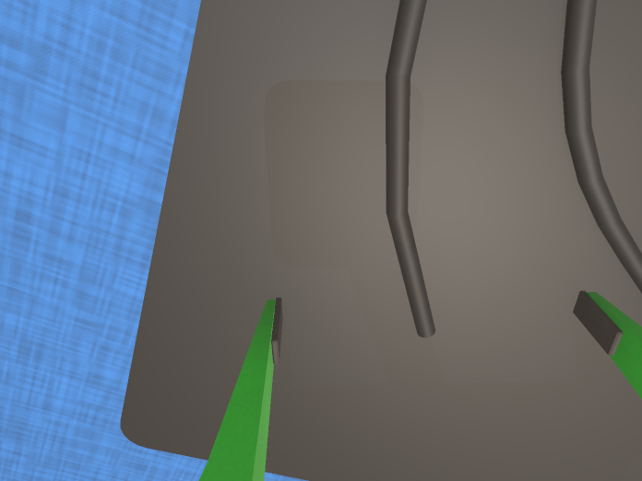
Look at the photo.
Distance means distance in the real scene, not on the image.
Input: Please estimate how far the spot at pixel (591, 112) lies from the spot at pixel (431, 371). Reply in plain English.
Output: approx 9.4 cm
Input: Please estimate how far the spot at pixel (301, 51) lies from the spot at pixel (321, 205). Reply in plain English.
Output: approx 4.1 cm
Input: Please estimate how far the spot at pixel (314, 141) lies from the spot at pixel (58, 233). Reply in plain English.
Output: approx 7.9 cm
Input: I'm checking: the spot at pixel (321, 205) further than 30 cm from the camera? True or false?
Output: false
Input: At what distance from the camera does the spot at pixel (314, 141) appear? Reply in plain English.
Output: Its depth is about 11.5 cm.
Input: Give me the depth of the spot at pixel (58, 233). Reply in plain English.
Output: It's roughly 12.8 cm from the lens.
